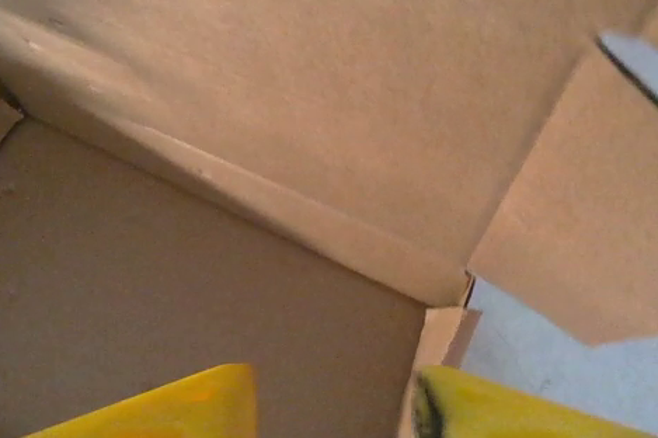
[INFO] gripper lateral delta to the box at column 82, row 198: 139 millimetres to the left
[INFO] the box at column 82, row 198 camera distance: 307 millimetres
